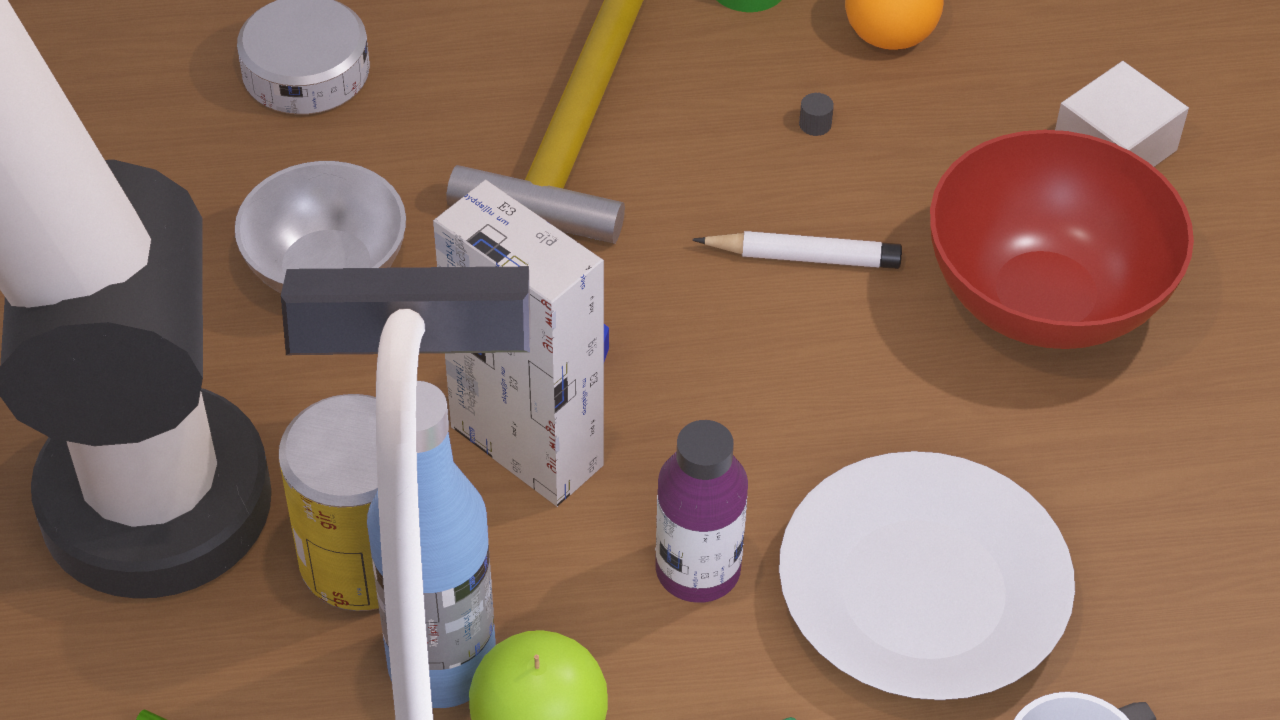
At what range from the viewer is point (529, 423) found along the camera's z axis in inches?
50.96

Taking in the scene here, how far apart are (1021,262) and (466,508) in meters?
0.468

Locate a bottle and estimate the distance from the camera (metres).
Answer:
(701, 514), 1.231 metres

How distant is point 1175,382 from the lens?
1399mm

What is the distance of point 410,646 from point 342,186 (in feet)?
2.198

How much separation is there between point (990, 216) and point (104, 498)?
0.572 m

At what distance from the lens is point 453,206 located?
4.042 feet

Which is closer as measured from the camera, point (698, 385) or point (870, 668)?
point (870, 668)

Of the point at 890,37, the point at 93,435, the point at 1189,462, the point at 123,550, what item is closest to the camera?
the point at 93,435

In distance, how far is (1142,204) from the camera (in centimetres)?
143.4

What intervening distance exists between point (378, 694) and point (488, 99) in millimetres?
456

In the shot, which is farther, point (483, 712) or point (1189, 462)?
point (1189, 462)

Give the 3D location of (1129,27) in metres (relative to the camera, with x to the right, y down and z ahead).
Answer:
(0.337, -0.229, 1.591)

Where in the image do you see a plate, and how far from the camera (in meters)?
(927, 575), 1.305 meters

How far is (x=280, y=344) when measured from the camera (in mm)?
1409

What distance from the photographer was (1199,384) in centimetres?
139.8

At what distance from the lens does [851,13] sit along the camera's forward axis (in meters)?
1.551

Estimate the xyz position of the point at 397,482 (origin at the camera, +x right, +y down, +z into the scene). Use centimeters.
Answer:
(-8.3, 4.2, 79.1)

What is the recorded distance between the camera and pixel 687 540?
125.1 centimetres
